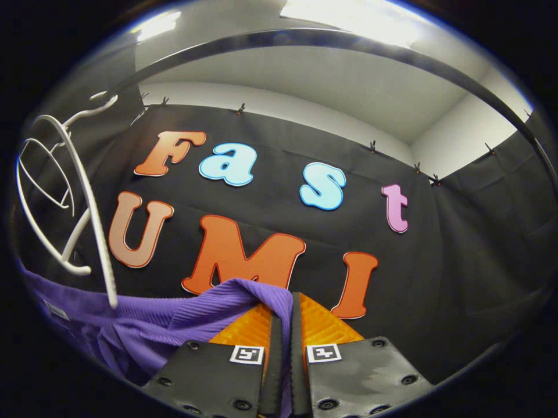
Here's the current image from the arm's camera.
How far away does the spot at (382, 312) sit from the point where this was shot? 556 millimeters.
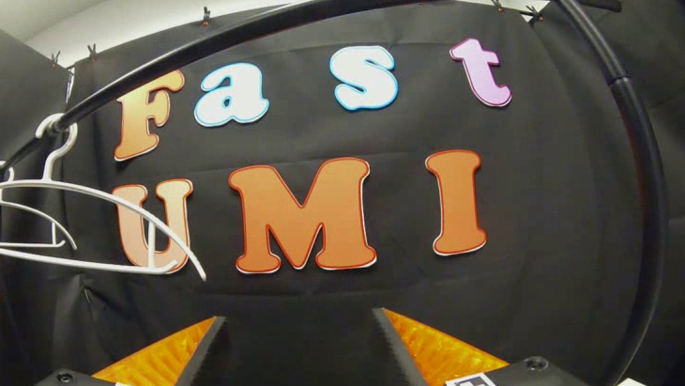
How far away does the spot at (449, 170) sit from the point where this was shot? 799 millimeters.
